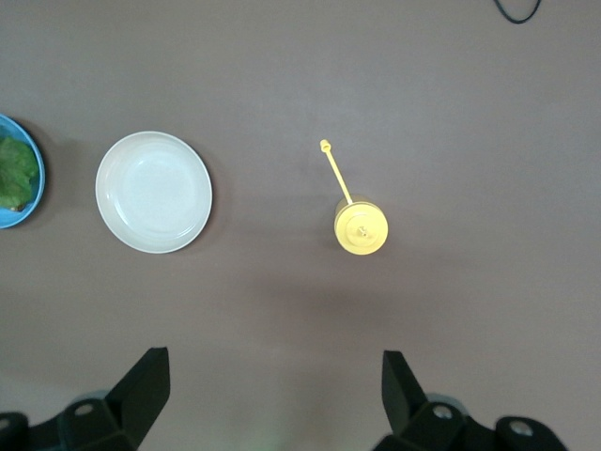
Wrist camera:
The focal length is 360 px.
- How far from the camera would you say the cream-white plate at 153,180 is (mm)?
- 606 millimetres
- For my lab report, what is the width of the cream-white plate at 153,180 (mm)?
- 195 millimetres
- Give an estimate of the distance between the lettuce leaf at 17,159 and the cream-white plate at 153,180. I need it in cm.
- 22.8 centimetres
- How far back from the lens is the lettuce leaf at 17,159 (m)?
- 0.598 metres
